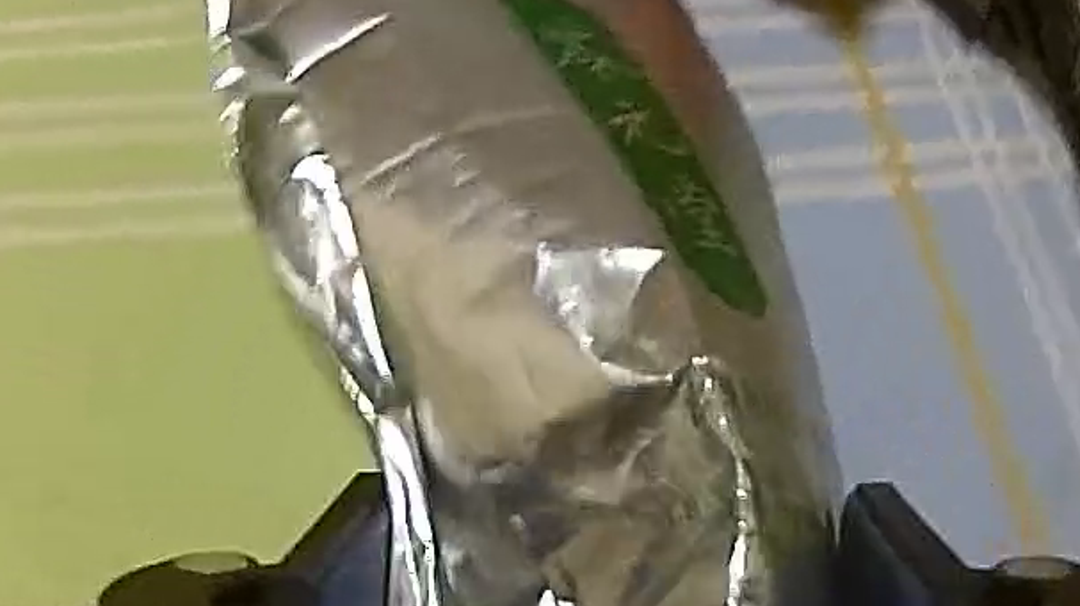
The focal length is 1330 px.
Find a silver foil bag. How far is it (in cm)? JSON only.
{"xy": [491, 157], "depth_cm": 15.3}
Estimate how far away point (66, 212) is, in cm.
19.2
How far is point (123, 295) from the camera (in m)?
0.19
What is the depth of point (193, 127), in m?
0.20
